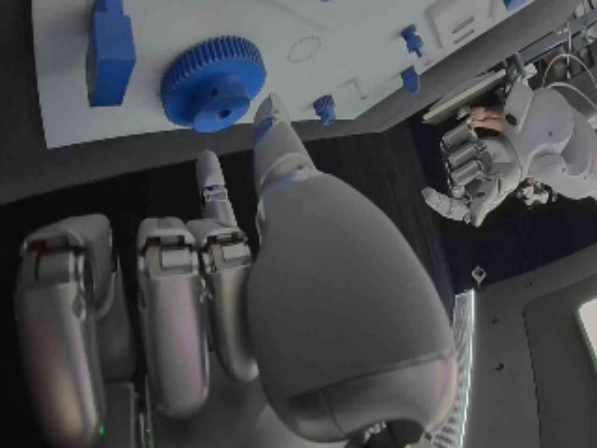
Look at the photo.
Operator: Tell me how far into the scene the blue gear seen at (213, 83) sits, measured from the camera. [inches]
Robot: 4.7 in
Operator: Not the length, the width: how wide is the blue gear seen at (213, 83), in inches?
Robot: 2.2 in
